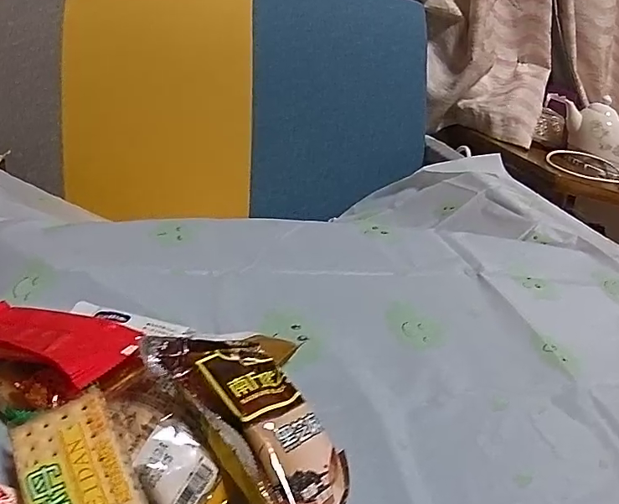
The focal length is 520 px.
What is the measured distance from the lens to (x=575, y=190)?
942 millimetres

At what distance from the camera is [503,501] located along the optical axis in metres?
0.236

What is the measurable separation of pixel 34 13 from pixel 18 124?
24.9cm

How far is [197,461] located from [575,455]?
0.232 metres

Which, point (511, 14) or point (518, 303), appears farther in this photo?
point (511, 14)

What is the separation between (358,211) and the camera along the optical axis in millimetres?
995

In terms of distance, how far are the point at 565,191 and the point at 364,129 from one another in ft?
1.387

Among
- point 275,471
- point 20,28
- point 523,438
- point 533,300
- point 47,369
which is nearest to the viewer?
point 275,471

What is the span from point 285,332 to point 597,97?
4.134ft

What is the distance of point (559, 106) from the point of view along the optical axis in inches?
45.88

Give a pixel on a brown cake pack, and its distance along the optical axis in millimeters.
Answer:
(280, 439), 204 millimeters

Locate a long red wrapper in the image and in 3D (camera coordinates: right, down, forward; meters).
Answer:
(37, 342), at (-0.134, 0.039, 0.226)

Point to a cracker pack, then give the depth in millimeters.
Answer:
(83, 497), 170 millimeters

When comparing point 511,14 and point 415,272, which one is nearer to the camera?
point 415,272

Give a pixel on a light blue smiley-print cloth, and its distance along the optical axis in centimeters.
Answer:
(502, 401), 31.6 centimeters

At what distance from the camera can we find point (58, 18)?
35.48 inches

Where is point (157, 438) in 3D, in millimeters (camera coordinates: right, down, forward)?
(-68, 82, 211)

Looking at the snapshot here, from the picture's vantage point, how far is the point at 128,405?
9.04 inches

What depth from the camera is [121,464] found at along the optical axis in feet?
0.601

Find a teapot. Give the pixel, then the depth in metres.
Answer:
(606, 132), 1.055 metres

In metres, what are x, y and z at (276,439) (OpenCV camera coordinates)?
(-0.013, 0.078, 0.204)

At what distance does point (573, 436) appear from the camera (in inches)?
11.47
